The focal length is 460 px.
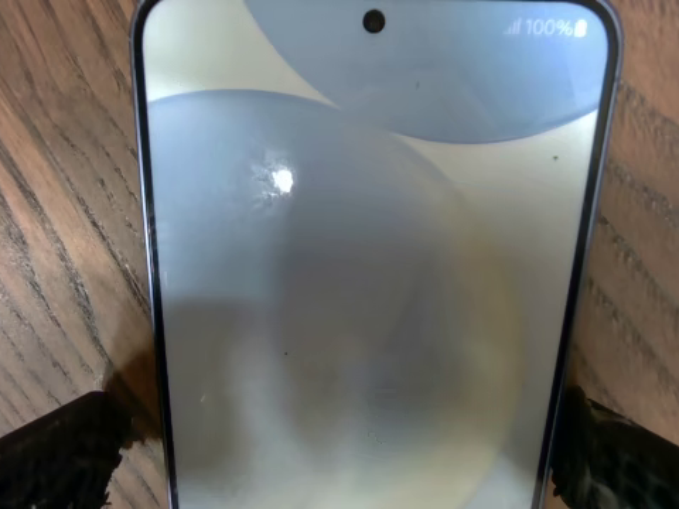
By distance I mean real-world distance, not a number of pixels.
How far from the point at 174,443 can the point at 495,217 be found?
79 mm

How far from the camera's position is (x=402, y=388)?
9.1 cm

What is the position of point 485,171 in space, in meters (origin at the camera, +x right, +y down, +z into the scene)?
(0.026, -0.015, 0.081)

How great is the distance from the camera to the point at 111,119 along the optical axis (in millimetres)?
82

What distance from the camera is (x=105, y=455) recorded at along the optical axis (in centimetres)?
9.2

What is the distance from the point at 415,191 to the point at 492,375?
0.040 m

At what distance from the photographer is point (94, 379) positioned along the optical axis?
0.096 meters

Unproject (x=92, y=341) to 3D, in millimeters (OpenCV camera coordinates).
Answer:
(-50, 18, 93)

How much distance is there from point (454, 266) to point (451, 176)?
0.017m

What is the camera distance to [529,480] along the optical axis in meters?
0.096

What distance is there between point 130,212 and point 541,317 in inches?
3.17

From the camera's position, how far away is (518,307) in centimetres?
8.7

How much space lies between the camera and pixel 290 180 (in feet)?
0.267

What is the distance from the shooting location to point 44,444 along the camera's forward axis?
0.242 ft
